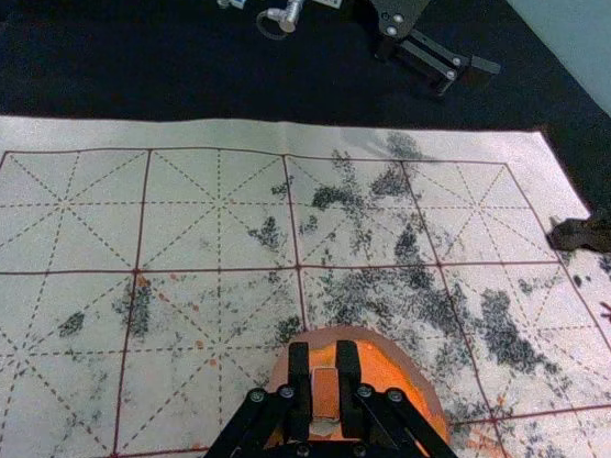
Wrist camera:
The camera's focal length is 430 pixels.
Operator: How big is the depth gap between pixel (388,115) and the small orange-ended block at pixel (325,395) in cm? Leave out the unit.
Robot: 23.5
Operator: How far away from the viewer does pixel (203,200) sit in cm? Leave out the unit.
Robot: 29.6
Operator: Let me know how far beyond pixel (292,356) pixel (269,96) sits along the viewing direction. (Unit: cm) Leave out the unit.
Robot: 21.4
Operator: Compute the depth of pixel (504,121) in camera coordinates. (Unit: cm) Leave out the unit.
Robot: 41.0
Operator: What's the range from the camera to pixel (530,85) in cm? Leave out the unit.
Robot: 45.8
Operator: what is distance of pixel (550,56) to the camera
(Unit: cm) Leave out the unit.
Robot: 50.3
